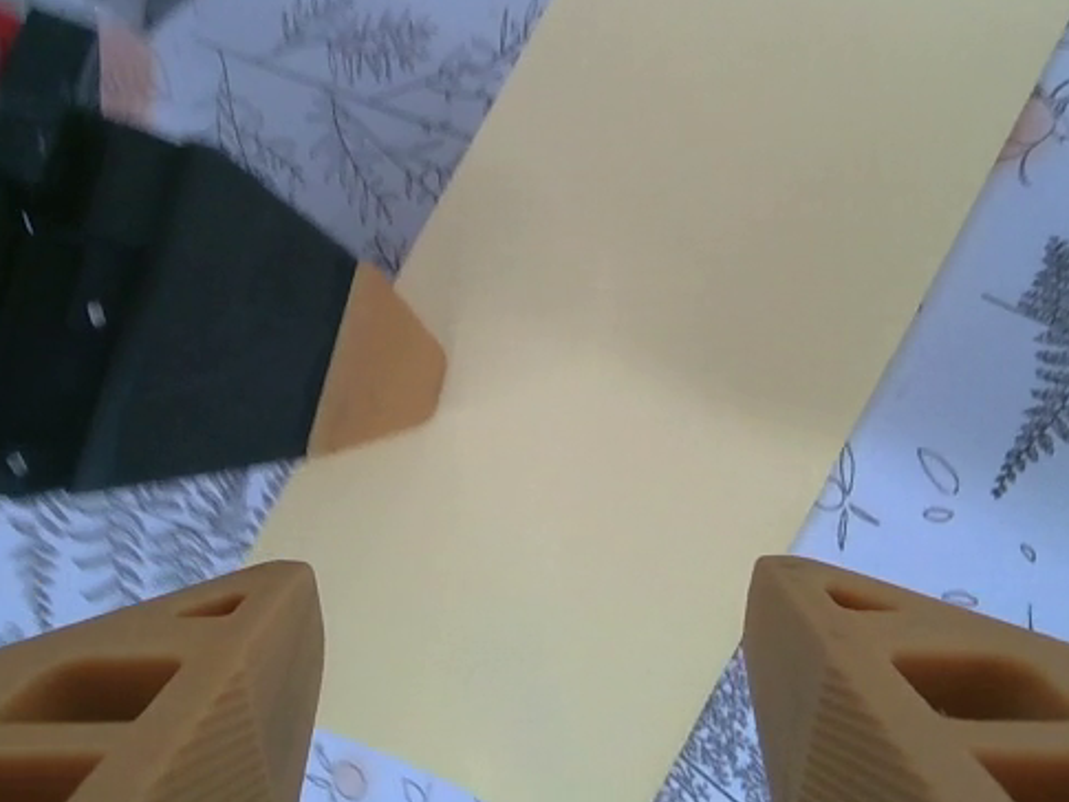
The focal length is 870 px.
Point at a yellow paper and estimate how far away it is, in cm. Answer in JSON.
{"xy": [682, 250], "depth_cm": 18.8}
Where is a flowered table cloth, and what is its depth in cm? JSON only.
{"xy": [1034, 474], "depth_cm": 15.9}
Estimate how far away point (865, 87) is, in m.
0.178
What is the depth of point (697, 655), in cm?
17.7
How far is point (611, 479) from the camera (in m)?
0.188
